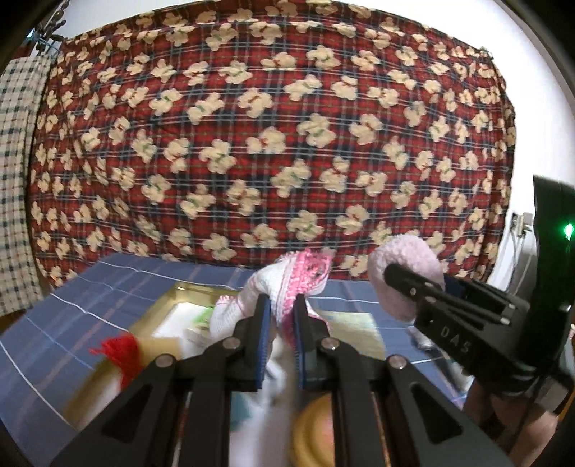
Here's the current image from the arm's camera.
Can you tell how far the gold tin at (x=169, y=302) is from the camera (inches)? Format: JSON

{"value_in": 12.1}

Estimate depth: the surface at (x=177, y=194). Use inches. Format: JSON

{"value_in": 17.2}

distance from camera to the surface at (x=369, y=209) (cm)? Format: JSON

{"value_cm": 47.2}

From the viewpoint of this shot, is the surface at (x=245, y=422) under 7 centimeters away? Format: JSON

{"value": false}

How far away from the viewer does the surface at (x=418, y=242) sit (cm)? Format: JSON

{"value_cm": 16.4}

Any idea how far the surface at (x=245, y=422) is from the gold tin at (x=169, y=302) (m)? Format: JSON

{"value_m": 0.218}

